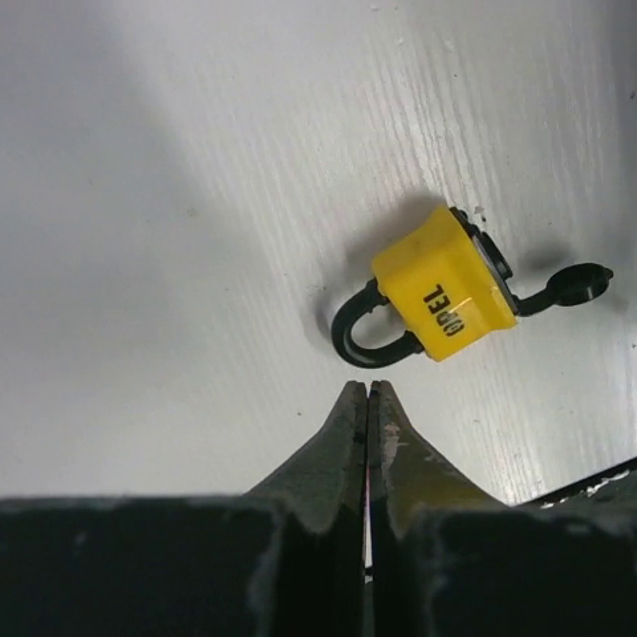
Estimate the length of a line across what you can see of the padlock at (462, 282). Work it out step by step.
Real span: about 4.7 cm
Edges: (433, 211), (483, 334)
Apparent span = sqrt((483 - 433)^2 + (334 - 211)^2) = 133 px
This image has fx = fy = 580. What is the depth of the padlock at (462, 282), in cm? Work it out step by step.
Depth = focal length * real span / apparent span = 580 * 4.7 / 133 = 20.5 cm
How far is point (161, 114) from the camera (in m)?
0.178
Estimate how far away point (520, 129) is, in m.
0.205
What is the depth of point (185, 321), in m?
0.206
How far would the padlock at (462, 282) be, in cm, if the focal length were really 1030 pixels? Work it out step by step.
Depth = focal length * real span / apparent span = 1030 * 4.7 / 133 = 36.4 cm
